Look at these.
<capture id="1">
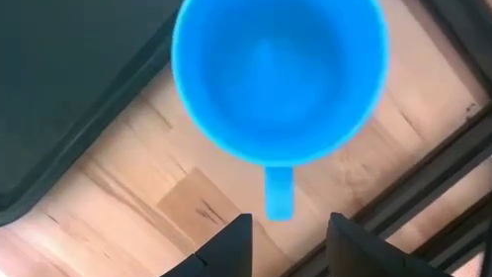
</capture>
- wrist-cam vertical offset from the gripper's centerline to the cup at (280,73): up 0.042 m
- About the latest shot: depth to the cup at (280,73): 0.200 m
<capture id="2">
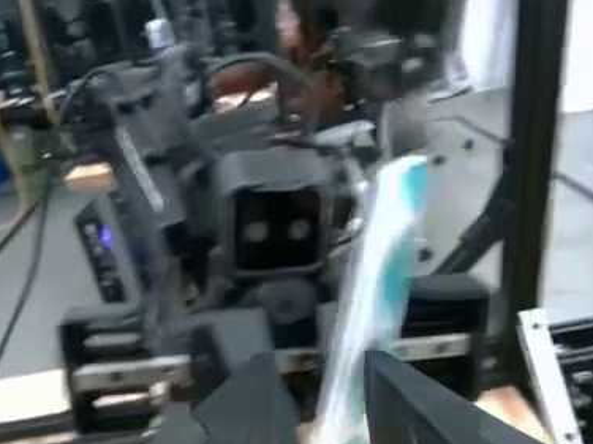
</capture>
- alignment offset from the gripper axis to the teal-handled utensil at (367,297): right 0.008 m and up 0.017 m
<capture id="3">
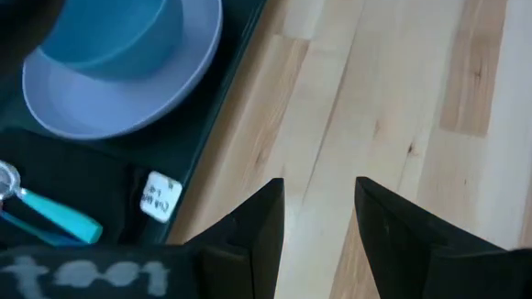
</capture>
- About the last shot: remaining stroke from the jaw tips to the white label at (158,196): 0.149 m
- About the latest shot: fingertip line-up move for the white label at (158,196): left 0.142 m and down 0.092 m
